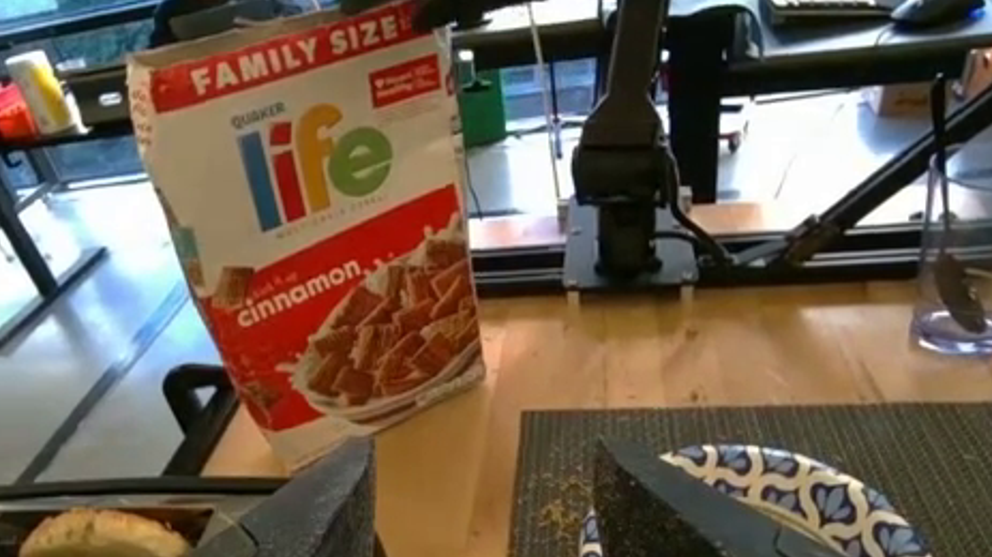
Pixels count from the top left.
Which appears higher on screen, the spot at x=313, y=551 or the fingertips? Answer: the fingertips
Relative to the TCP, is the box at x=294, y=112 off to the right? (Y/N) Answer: N
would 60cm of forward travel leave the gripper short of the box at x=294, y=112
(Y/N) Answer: N
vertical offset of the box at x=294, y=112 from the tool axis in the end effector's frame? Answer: 4.2cm up
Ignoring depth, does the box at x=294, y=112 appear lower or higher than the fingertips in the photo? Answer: higher
